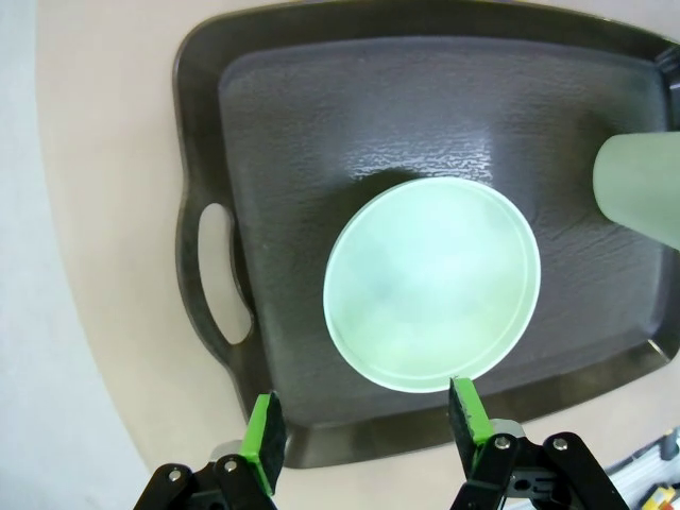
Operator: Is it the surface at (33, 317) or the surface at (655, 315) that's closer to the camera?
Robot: The surface at (33, 317).
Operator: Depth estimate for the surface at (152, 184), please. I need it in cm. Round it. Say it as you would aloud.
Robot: Twenty centimetres.
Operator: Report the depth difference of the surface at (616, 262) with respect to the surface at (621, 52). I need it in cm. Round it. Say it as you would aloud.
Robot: Six centimetres.
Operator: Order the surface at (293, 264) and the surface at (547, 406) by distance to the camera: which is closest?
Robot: The surface at (293, 264).
